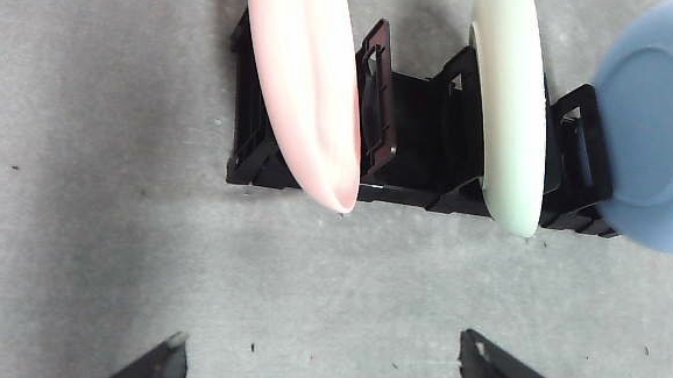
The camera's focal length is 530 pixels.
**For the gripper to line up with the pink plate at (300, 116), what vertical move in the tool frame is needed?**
Target offset 28 mm up.

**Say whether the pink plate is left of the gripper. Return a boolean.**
True

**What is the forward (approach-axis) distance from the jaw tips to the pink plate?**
157 mm along the approach axis.

